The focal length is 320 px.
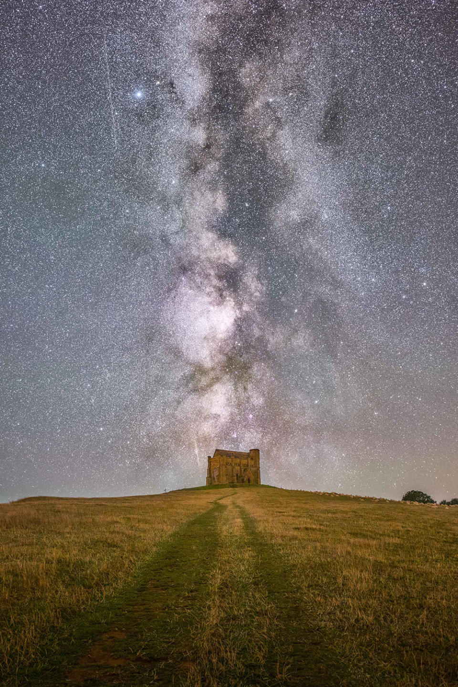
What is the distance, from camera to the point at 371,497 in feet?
161

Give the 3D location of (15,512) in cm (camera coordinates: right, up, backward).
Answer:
(-1516, -1201, -2262)

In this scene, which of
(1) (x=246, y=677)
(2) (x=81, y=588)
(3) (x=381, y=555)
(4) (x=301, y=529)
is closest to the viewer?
(1) (x=246, y=677)

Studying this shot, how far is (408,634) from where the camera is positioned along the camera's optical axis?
5566mm

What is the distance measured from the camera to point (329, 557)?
10805mm

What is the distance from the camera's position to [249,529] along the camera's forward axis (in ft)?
54.2

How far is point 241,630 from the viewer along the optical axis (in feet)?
18.4

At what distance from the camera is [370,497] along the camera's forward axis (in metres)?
49.2

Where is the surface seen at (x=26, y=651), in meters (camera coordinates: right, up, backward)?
(-3.19, -4.84, -5.00)

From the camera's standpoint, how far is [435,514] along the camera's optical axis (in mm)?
29438

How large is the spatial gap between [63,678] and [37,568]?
5.59 m

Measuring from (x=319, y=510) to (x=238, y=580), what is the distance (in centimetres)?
2250

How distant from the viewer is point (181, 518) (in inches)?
826

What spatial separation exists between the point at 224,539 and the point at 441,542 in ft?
33.5

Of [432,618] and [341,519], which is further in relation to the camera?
[341,519]

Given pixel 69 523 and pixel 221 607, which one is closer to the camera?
pixel 221 607

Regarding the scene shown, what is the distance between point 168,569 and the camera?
9398 millimetres

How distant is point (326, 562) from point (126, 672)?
299 inches

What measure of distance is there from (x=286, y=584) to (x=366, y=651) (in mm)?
3399

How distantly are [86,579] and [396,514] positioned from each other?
2701 centimetres

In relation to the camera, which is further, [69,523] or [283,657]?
[69,523]

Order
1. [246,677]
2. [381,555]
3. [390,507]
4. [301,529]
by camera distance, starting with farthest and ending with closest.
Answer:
[390,507] → [301,529] → [381,555] → [246,677]

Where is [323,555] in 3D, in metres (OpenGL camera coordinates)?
(3.26, -7.33, -11.01)
